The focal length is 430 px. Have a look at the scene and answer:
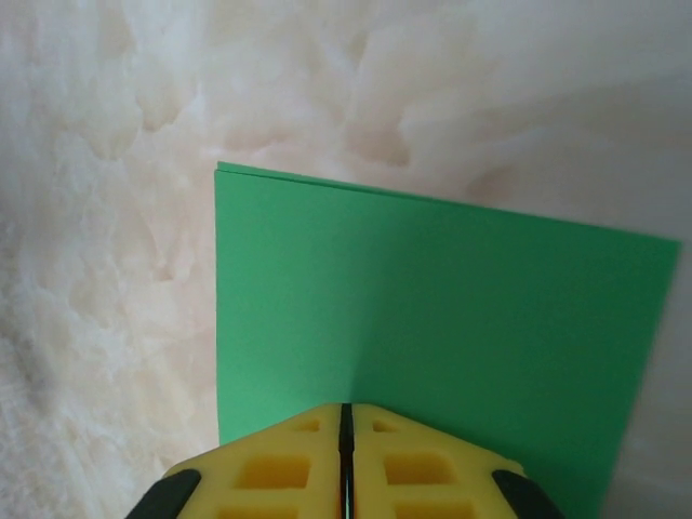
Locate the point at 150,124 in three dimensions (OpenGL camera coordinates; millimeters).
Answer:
(-56, 40, -121)

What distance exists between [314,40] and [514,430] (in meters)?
0.08

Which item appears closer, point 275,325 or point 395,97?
point 395,97

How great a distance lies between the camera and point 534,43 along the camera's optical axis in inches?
2.38

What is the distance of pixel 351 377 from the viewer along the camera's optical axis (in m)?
0.09

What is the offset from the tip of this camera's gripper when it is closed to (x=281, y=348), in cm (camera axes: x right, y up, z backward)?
(-1.6, 1.5, -1.1)

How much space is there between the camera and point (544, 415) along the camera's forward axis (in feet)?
0.23

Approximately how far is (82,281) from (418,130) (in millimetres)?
157

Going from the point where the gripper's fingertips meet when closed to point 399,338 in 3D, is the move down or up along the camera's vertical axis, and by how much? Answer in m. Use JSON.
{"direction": "up", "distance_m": 0.021}

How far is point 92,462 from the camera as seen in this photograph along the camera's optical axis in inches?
8.14

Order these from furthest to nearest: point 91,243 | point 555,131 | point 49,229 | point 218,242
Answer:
point 49,229 > point 91,243 > point 218,242 > point 555,131

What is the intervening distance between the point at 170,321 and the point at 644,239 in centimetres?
12.7

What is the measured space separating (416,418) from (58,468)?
25.4cm

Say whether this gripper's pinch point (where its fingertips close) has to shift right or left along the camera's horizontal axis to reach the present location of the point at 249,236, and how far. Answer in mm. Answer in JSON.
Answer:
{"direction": "left", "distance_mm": 24}

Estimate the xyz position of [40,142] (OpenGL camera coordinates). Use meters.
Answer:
(-0.123, 0.049, -0.170)

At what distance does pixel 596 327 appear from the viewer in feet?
0.21

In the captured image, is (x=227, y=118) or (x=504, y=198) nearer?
(x=504, y=198)

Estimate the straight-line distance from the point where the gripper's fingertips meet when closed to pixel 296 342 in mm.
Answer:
22

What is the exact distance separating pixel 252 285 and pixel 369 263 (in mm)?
36

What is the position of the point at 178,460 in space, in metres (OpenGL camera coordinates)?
(-0.060, -0.070, -0.152)

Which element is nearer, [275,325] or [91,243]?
[275,325]

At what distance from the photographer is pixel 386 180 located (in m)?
0.08

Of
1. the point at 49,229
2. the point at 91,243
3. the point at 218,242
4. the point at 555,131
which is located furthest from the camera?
the point at 49,229

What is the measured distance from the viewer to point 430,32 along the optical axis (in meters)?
0.07

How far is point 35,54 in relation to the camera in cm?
15.7

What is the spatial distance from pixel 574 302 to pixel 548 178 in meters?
0.02

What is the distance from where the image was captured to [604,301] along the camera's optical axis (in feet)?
0.20
